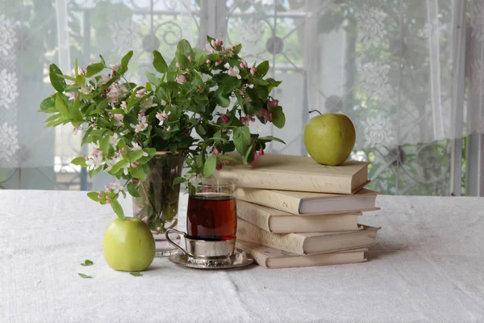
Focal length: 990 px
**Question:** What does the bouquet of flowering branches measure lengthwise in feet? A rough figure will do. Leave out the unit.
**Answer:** 1

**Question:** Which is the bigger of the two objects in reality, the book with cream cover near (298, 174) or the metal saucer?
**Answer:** book with cream cover

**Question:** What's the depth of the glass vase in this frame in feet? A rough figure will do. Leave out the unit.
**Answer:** 5

